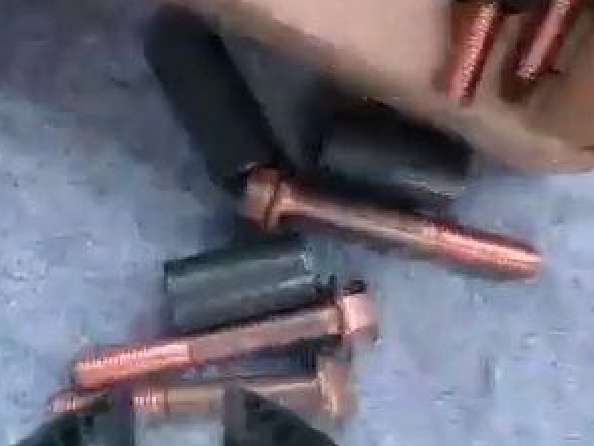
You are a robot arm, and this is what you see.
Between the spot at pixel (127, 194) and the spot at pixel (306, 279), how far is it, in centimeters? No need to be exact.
Straight line: 5 centimeters.
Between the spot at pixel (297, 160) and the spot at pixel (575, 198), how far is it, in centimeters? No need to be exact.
Straight line: 7 centimeters.
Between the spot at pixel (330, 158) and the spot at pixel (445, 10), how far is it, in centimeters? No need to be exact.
Straight line: 5 centimeters.
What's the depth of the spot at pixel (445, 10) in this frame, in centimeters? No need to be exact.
About 23 centimeters from the camera.
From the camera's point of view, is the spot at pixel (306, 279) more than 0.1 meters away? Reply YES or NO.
YES
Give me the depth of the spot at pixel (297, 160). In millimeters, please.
Around 232 millimeters.
